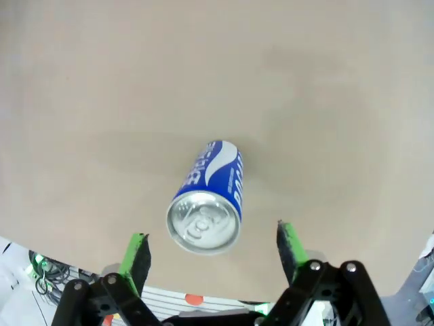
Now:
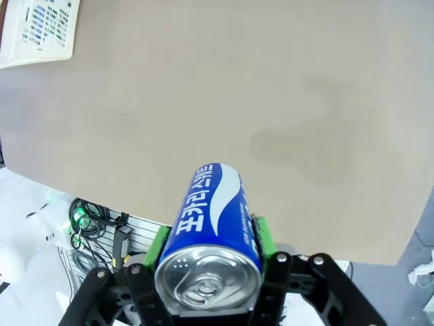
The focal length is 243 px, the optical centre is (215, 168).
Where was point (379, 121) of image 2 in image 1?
[383, 142]
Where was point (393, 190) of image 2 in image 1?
[397, 223]
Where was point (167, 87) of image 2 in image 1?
[86, 123]
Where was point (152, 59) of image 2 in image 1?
[65, 86]
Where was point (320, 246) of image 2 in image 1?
hidden
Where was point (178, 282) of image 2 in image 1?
moved
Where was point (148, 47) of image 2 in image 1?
[58, 70]
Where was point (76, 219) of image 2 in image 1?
[38, 261]
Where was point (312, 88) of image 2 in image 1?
[289, 106]
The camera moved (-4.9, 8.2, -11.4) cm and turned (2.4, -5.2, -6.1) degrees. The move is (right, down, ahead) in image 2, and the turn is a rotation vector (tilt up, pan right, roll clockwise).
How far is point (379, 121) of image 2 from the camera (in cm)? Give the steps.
Match in image 1: (383, 142)
Lens distortion: too large to triangulate
Depth ≈ 34.3 cm
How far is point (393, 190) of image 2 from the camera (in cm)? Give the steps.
Match in image 1: (397, 223)
Lens distortion: too large to triangulate
Depth ≈ 36.9 cm
